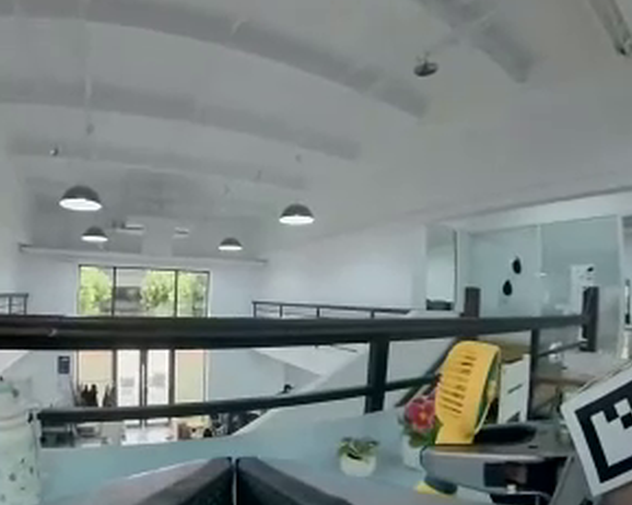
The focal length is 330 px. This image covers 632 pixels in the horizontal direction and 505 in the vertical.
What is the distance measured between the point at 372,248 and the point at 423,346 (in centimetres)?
228.9

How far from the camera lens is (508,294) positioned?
5.074 metres

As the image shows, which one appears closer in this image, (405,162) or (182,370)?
(405,162)

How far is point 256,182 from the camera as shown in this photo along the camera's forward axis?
553.7cm

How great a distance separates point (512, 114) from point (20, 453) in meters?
5.060

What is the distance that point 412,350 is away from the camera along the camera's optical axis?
3.409 metres

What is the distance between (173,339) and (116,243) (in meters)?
5.949

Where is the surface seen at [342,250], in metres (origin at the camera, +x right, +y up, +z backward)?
(0.467, 0.042, -5.981)

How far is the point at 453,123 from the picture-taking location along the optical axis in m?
4.604

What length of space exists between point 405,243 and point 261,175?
8.327 ft

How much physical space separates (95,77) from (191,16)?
1443 mm

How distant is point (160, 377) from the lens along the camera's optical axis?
20.842 feet

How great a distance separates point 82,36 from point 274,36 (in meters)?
1.891

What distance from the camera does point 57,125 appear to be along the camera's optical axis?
136.30 inches

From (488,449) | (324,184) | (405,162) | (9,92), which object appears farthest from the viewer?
(324,184)

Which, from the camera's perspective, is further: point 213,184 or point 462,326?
point 213,184

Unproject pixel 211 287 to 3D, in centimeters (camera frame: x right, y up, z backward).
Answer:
(-210.6, -69.2, -642.4)

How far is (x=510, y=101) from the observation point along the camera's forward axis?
3.926 meters

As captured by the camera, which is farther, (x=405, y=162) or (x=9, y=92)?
(x=405, y=162)

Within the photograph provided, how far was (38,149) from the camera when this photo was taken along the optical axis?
3.676m

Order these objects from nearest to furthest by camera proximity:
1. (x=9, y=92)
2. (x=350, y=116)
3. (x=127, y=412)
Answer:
(x=127, y=412) → (x=9, y=92) → (x=350, y=116)

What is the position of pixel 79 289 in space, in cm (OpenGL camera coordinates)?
(-436.5, -61.1, -510.0)

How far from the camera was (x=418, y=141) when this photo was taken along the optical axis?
4992mm
